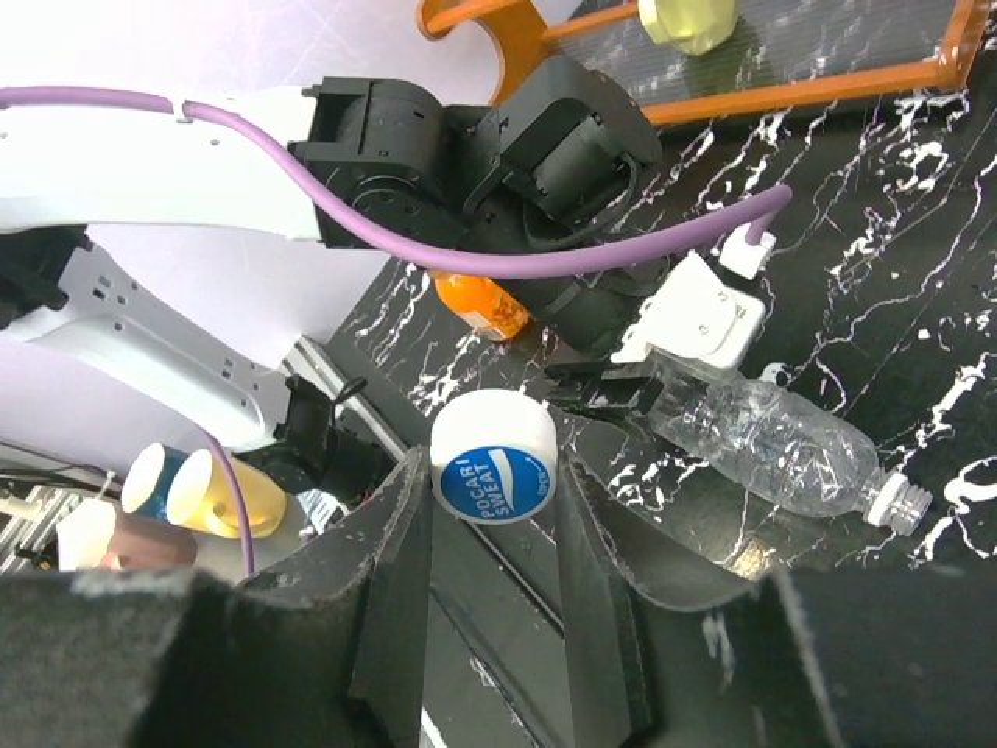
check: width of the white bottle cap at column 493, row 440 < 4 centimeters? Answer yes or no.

yes

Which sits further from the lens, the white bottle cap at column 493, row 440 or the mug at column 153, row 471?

mug

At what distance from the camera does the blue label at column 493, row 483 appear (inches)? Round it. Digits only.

5

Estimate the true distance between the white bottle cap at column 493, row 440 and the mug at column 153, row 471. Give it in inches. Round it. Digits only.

27

